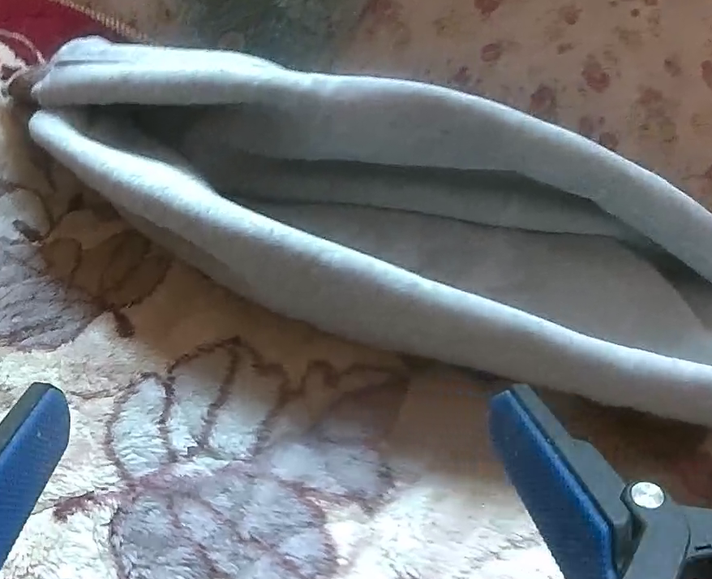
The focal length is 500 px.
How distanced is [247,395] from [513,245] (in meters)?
0.171

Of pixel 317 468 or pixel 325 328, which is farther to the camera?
pixel 325 328

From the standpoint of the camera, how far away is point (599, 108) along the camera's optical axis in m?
0.374

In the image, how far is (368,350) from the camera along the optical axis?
245 millimetres

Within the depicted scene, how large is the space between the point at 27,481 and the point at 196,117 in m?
0.261

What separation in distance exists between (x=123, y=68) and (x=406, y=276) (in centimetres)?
19.9

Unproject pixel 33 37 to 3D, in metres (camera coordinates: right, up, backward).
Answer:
(-0.287, 0.226, -0.338)

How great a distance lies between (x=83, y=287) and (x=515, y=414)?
246 millimetres

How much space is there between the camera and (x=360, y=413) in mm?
217

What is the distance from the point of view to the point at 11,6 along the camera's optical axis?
0.350 metres

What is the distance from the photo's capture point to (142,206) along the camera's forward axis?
0.214 meters

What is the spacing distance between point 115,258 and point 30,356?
9.1cm

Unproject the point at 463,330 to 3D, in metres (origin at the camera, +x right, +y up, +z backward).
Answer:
(0.042, -0.016, -0.189)

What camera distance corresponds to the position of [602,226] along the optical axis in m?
0.275

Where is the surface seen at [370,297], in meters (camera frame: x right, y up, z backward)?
(0.006, -0.003, -0.194)

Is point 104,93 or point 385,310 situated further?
point 104,93

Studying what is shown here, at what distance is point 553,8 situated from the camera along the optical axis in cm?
36.2

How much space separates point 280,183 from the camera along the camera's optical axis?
11.67 inches

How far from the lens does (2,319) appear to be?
226 millimetres

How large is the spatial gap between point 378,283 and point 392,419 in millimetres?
67

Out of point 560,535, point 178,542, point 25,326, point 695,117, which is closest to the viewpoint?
point 560,535

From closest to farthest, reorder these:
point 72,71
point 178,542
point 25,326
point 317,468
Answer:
point 178,542
point 317,468
point 25,326
point 72,71
